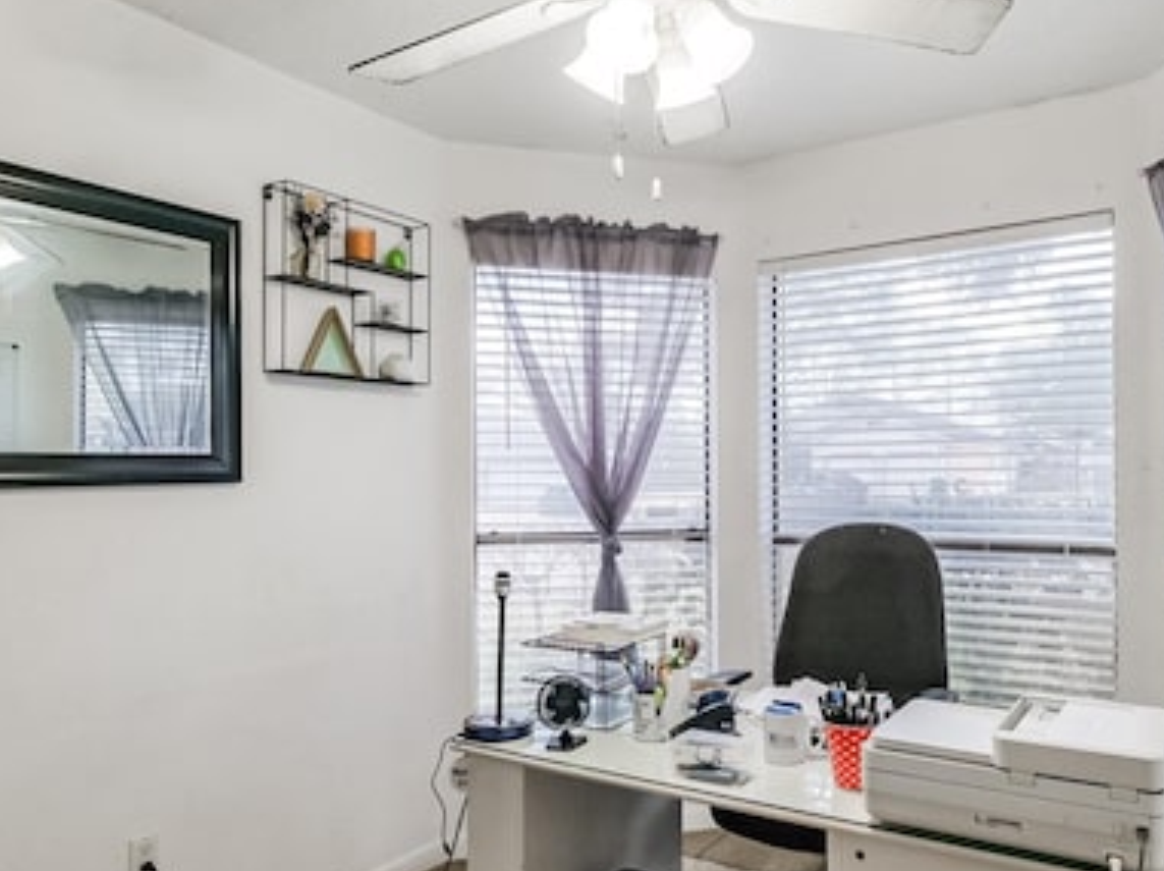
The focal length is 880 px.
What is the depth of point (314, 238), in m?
2.617
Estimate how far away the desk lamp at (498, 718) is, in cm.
198.8
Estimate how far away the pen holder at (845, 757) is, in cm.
172.8
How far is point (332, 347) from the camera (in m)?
2.678
